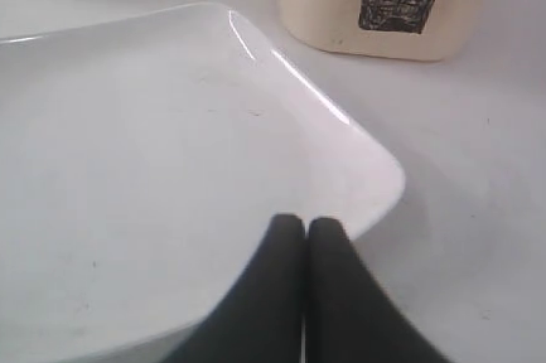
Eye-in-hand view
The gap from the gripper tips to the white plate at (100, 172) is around 10.5 inches.
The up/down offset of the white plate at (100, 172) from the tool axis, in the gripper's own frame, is 3.8 inches down.
